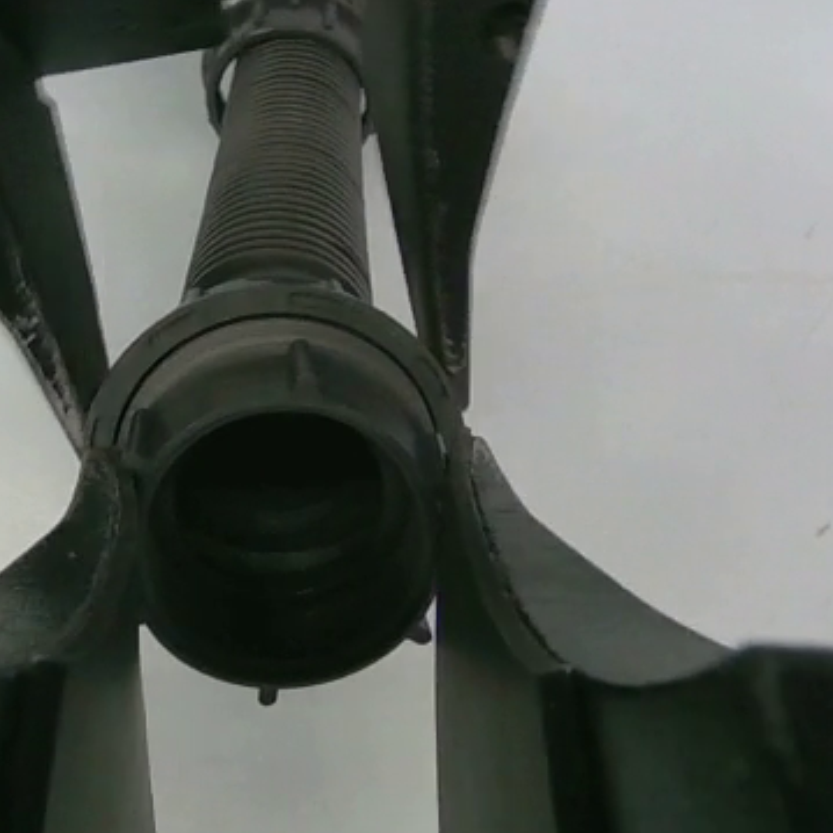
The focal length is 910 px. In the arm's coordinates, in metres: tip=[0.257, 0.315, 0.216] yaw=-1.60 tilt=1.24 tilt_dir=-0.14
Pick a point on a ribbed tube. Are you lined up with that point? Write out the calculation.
Ribbed tube: pixel (288, 175)
Going straight down, the gripper lands at: (295, 466)
Error right in the picture ≈ 0.005 m
Error up in the picture ≈ 0.072 m
Picture right, in the arm's axes = (cos(yaw), sin(yaw)) = (cos(-1.60), sin(-1.60)) = (-0.029, -1.000)
Picture up, in the arm's axes = (-sin(yaw), cos(yaw)) = (1.000, -0.029)
Move = error right × picture right + error up × picture up = 0.005 × (-0.029, -1.000) + 0.072 × (1.000, -0.029) = (0.072, -0.007) m
Goal = tip + move = (0.257, 0.315) + (0.072, -0.007) = (0.329, 0.308) m
Length of the move = √(0.072² + (-0.007)²) = 0.072 m
Lined up (within 0.02 m)? 0.072 ≥ 0.02, so no
